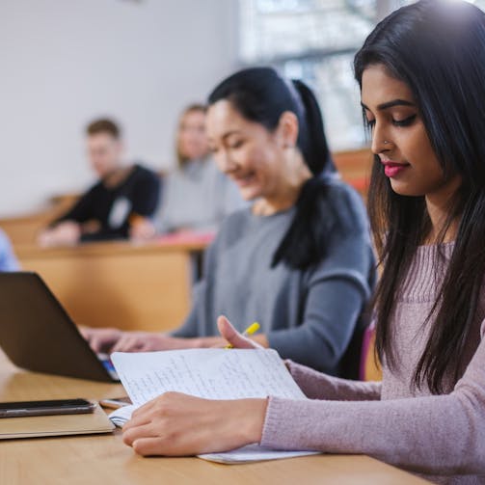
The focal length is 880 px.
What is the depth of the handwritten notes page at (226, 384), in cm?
104.4
